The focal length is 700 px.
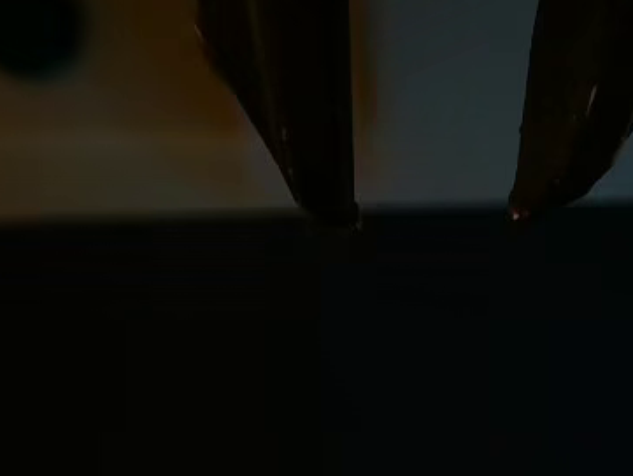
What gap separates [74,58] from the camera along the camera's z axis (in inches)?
5.84

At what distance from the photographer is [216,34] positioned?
0.267 ft

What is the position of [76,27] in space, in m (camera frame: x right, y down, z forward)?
(-0.048, -0.042, 0.148)

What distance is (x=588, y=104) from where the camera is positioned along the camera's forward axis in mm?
80

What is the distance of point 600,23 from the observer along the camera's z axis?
7.3 cm

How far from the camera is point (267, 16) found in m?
0.072

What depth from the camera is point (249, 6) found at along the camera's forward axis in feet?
0.239

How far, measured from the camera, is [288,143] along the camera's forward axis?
0.084 meters

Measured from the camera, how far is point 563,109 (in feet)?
0.279

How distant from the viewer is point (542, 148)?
0.300 ft
